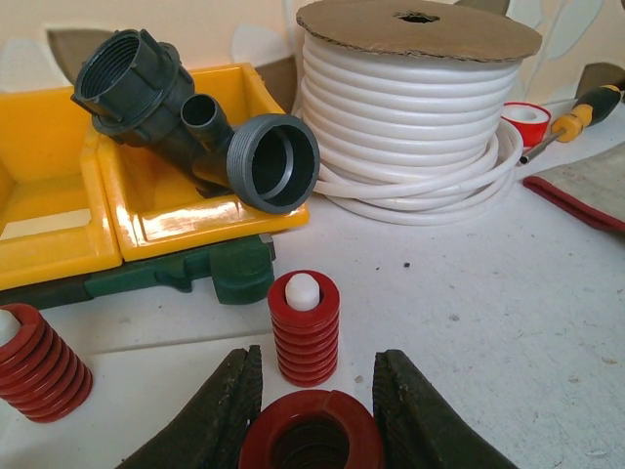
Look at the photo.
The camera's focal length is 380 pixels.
**Question:** Please report the distance between the lens and pixel (217, 278). Give it in mm. Reply in plain English.
**Answer:** Approximately 225 mm.

**Question:** Can you tell how far the large spring at (311, 435) is from the camera? Give it in mm. Reply in plain English.
**Answer:** Around 84 mm.

**Question:** does pixel (110, 271) sit closer to the lens than pixel (187, 396) does
**Answer:** no

**Question:** From the camera's point of view, is the white peg at (302, 289) more than 90 mm away?
**Answer:** yes

**Question:** How far does the smaller spring at (306, 327) lie from the point of view of this shot? Give it in mm. Reply in plain English.
**Answer:** 148 mm.

**Question:** What depth does the camera see pixel (150, 325) at? Give it in mm. Reply in plain English.
**Answer:** 226 mm or so.

